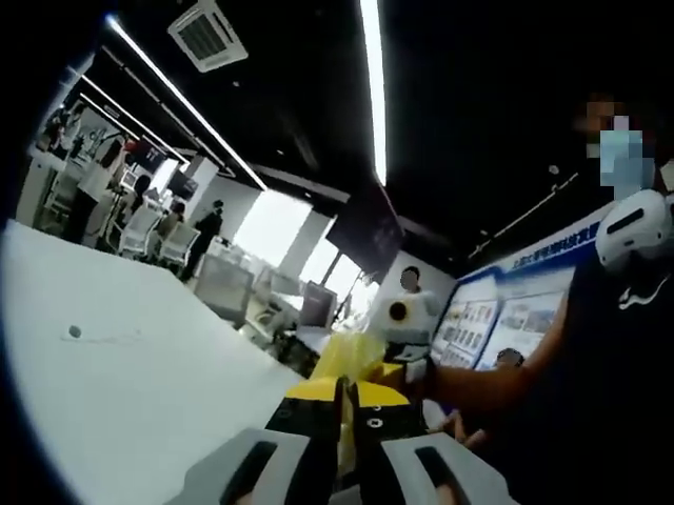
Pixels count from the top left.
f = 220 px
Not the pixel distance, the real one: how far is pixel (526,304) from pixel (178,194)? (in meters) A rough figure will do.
I'd say 4.42 m.

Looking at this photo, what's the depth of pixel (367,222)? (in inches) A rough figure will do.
Depth: 36 in.

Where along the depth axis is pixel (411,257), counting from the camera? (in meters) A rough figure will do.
Somewhere near 4.18 m.

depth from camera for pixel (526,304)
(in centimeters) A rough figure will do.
Its depth is about 151 cm.

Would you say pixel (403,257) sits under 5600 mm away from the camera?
Yes.

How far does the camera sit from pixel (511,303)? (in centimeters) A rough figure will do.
178 cm.

